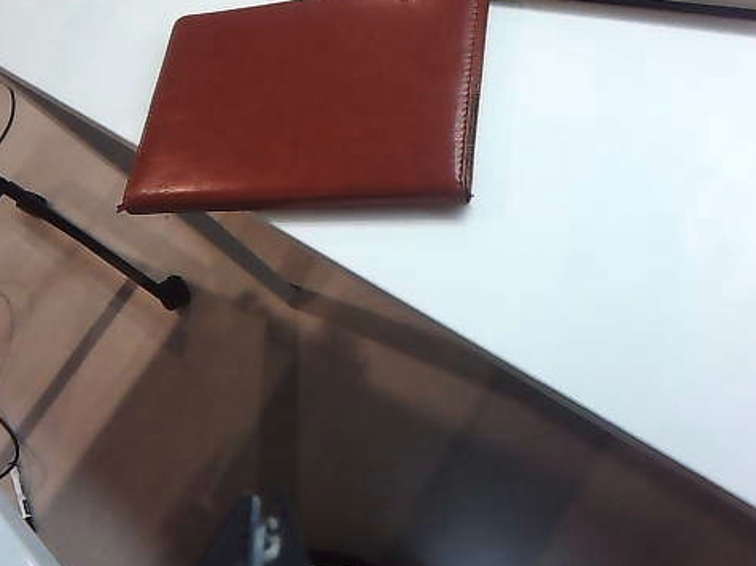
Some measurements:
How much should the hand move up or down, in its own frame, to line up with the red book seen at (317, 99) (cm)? 8.4 centimetres down
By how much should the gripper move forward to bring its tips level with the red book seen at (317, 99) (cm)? approximately 34.2 centimetres
